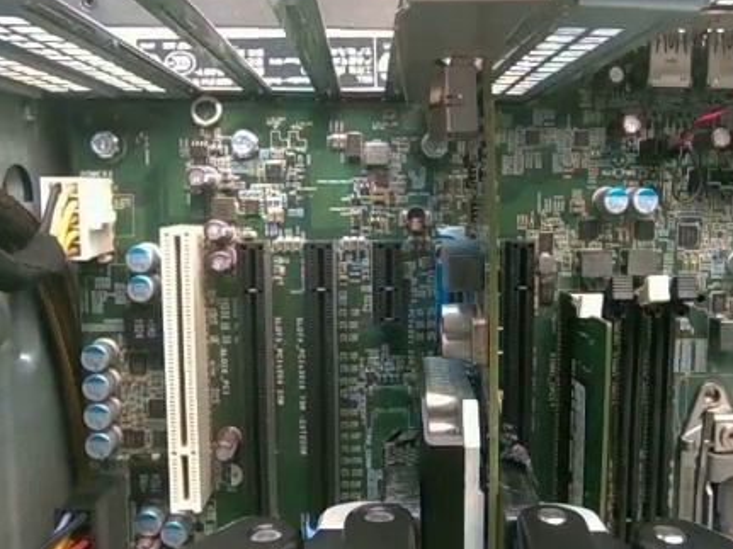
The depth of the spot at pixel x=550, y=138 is 207 mm.
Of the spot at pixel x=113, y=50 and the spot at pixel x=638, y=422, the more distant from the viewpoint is the spot at pixel x=638, y=422.
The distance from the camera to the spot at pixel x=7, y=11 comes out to 109 mm.
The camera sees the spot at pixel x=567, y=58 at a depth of 139 mm.
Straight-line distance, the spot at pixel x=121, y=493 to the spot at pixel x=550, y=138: 173 mm.
